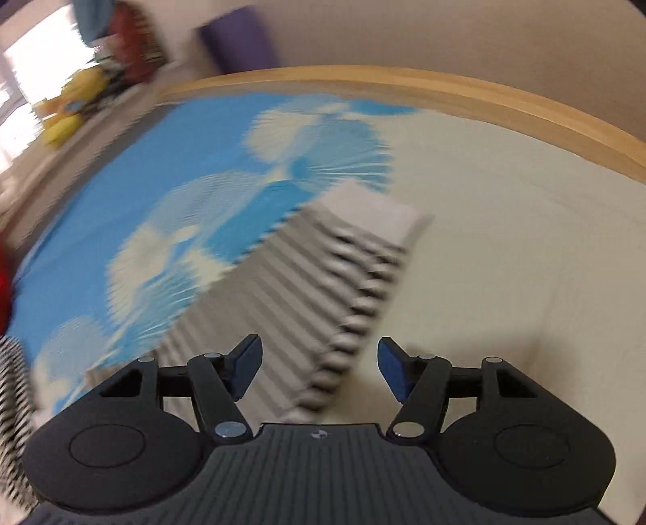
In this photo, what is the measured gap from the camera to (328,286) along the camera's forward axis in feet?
0.860

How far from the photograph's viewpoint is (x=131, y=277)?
1.216 feet

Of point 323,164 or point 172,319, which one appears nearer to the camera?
point 172,319

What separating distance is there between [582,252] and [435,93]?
0.939ft

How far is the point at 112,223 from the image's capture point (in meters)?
0.503

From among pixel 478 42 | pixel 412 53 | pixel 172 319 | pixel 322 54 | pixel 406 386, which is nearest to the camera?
pixel 406 386

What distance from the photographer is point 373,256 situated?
10.51 inches

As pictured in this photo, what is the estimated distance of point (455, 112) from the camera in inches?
13.42

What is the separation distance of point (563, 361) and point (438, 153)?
26.3 cm

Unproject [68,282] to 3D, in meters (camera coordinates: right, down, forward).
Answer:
(-0.510, 0.024, 0.447)

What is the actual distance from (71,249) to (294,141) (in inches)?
22.46

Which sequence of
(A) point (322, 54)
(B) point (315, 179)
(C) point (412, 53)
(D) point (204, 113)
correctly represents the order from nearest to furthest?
(B) point (315, 179) → (C) point (412, 53) → (D) point (204, 113) → (A) point (322, 54)

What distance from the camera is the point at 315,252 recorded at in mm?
286

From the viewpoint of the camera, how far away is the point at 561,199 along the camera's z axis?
0.233 meters

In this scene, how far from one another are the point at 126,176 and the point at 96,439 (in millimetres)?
803

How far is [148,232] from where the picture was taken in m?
0.424

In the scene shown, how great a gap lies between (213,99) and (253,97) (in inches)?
8.81

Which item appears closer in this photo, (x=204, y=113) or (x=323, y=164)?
(x=323, y=164)

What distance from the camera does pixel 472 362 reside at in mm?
188

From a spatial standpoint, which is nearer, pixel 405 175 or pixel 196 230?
pixel 405 175

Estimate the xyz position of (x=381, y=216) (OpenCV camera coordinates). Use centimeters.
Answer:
(5.9, -5.4, 29.4)

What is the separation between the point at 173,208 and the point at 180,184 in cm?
6.9

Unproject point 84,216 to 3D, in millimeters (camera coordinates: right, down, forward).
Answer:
(-635, -145, 613)
